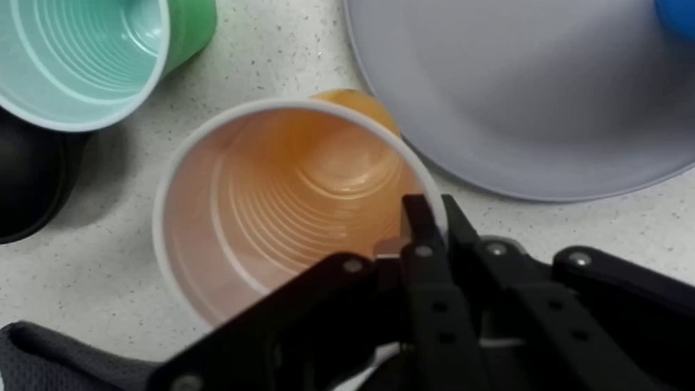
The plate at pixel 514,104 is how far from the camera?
309 mm

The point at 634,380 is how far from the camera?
77 mm

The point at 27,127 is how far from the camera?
323 mm

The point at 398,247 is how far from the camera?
135 mm

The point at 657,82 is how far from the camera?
299 mm

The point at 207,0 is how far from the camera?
283 mm

